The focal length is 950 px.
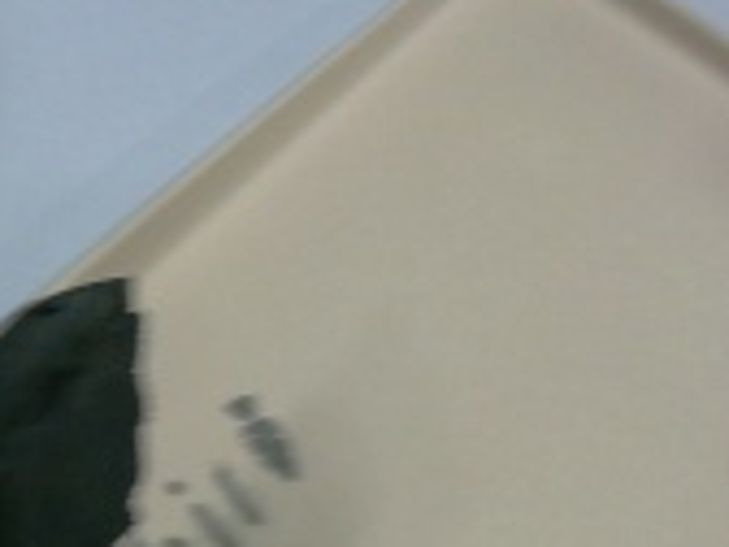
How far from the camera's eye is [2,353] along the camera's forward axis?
0.083 metres

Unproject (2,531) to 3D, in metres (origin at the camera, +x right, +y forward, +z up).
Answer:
(-0.026, 0.066, -0.018)

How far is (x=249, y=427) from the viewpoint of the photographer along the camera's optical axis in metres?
0.184

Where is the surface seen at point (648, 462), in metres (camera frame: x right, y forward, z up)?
(0.067, 0.220, -0.044)

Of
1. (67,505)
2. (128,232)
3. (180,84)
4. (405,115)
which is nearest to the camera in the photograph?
(67,505)

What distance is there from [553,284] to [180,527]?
0.123 meters

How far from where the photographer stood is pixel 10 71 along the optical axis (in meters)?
0.224

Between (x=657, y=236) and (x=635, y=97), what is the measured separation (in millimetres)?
68

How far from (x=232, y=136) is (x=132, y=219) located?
0.124ft

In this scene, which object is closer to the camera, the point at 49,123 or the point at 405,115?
the point at 49,123

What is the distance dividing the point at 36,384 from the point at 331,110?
186mm

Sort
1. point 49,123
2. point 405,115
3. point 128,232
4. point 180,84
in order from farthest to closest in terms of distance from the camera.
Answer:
1. point 405,115
2. point 180,84
3. point 49,123
4. point 128,232

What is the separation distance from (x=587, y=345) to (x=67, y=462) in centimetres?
17.9

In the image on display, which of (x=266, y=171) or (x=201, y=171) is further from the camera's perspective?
(x=266, y=171)

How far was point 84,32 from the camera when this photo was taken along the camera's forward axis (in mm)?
243

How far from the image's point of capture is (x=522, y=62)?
1.020 ft

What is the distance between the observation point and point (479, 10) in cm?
32.1

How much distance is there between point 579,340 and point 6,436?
18.6 cm

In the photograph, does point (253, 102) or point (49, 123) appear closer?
point (49, 123)

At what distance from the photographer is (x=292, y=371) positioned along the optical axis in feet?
0.647

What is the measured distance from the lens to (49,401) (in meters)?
0.076

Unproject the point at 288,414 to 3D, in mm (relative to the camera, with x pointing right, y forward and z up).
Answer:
(-15, 190, -29)

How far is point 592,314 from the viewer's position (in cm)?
24.6
